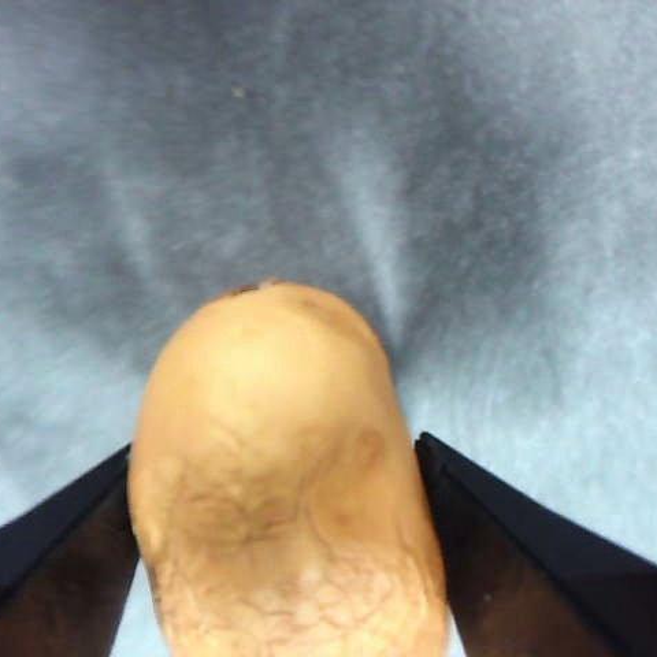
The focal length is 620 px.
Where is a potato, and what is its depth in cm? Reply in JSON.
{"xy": [279, 509], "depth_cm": 9.4}
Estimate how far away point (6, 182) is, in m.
0.145
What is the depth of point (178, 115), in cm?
14.0
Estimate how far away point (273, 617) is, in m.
0.091
